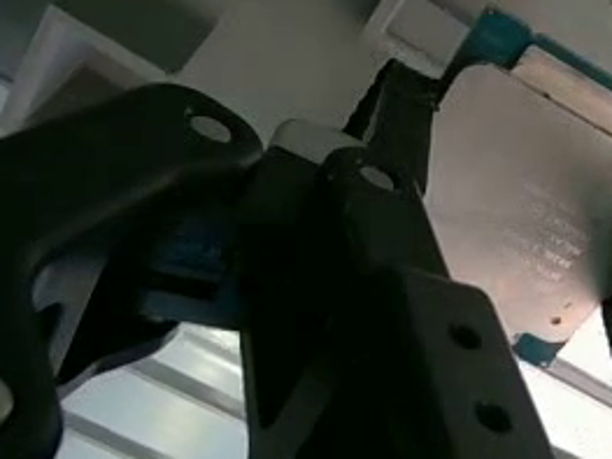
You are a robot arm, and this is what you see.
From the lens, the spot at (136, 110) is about 10.9 centimetres away.
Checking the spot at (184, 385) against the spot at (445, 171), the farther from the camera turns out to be the spot at (184, 385).
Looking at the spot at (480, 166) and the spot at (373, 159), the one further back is the spot at (480, 166).
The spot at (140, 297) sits 10.8 centimetres from the camera.
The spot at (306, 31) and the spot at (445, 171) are 12.5 centimetres apart.
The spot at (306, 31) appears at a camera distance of 25.8 centimetres.
